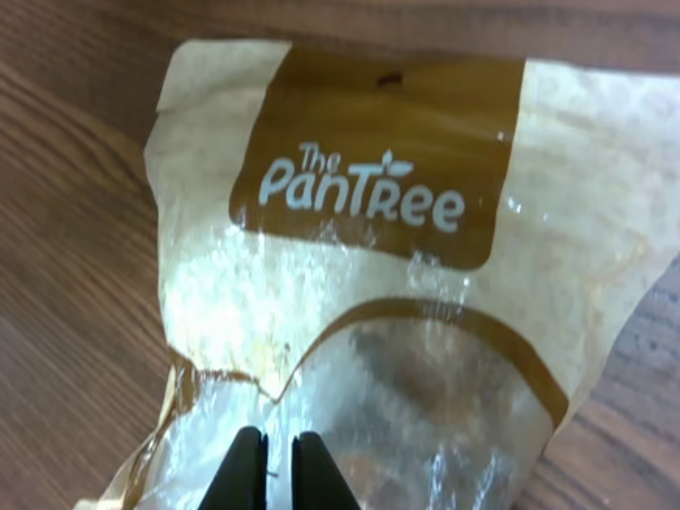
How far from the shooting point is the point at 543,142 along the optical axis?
130 mm

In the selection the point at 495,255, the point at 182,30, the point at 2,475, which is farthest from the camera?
the point at 2,475

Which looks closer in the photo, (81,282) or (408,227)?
(408,227)

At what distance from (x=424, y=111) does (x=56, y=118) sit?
5.81 inches

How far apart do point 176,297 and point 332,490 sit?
0.300ft

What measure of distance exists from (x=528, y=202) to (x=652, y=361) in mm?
53

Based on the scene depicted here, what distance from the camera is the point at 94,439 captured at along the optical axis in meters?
0.185

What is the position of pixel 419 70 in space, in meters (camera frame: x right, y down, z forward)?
(0.022, -0.053, 0.148)

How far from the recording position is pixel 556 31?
0.141 metres

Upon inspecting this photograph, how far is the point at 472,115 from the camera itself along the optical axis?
13.4 cm

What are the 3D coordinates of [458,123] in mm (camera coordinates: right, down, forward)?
(30, -34, 133)

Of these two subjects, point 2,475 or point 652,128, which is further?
point 2,475

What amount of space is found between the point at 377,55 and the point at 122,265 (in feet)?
0.381

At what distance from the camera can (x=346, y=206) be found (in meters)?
0.128

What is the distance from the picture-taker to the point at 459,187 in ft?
0.409

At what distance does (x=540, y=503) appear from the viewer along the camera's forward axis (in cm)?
14.1

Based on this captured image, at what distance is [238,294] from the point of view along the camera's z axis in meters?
0.137

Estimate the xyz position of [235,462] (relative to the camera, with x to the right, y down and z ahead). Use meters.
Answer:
(-0.015, 0.030, 0.072)

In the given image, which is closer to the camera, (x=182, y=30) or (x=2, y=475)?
(x=182, y=30)

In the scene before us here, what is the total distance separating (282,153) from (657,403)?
4.55 inches

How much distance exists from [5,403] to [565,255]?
21.7 centimetres

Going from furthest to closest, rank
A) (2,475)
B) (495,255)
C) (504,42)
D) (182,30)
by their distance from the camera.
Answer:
1. (2,475)
2. (182,30)
3. (504,42)
4. (495,255)

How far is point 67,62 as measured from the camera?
0.190 m
